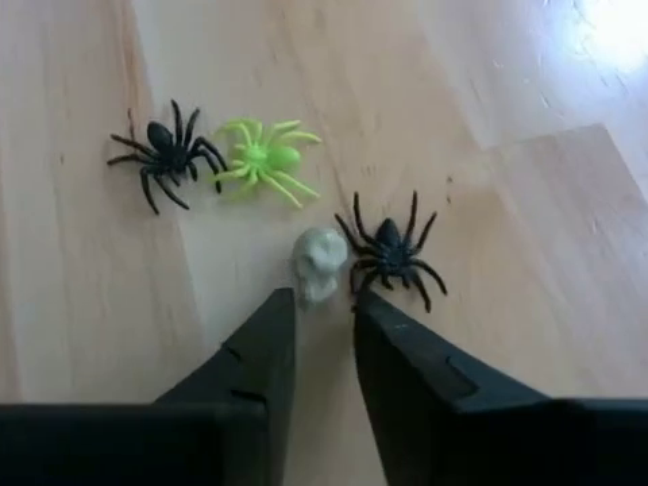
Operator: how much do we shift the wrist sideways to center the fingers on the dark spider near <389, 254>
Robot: 15 millimeters to the right to line up with the dark spider near <389, 254>.
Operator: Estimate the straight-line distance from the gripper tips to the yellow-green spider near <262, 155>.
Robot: Close to 49 millimeters.
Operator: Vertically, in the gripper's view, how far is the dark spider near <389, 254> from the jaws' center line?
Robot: Go 12 millimeters up.
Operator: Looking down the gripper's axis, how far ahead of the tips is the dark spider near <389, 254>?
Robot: 12 millimeters ahead.
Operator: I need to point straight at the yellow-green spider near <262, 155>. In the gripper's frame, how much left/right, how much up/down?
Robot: To line the gripper up with the yellow-green spider near <262, 155> in its own frame, it should move 19 millimeters to the left and 36 millimeters up.
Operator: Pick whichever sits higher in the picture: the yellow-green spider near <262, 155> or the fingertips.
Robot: In the picture, the yellow-green spider near <262, 155> appears higher than the fingertips.
